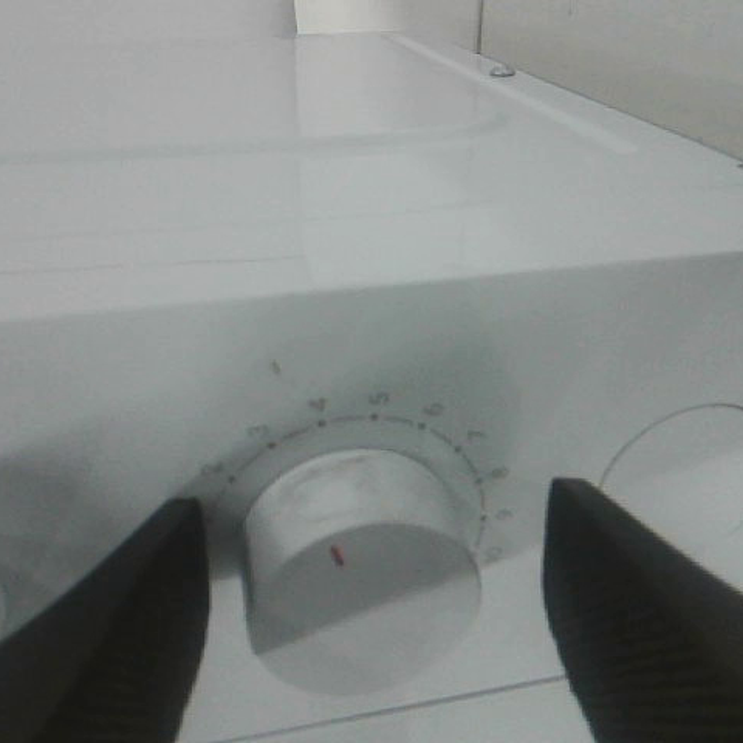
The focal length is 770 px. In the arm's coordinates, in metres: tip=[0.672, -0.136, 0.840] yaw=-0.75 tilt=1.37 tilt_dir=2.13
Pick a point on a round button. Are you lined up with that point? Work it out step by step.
Round button: pixel (706, 466)
Going straight down, the gripper lands at: (357, 544)
Offset right in the image ≈ -0.005 m, ignoring height (the point only appears right of the landing spot because of the viewpoint)
Offset up in the image ≈ 0.007 m
Image right, in the arm's axes = (cos(yaw), sin(yaw)) = (cos(-0.75), sin(-0.75)) = (0.732, -0.682)
Image up, in the arm's axes = (-sin(yaw), cos(yaw)) = (0.682, 0.732)
Move = offset right × image right + offset up × image up = -0.005 × (0.732, -0.682) + 0.007 × (0.682, 0.732) = (0.001, 0.009) m
New position = tip + move = (0.672, -0.136) + (0.001, 0.009) = (0.673, -0.127) m
Distance to move = √(0.001² + 0.009²) = 0.009 m
Lined up (within 0.02 m)? 0.009 < 0.02, so yes
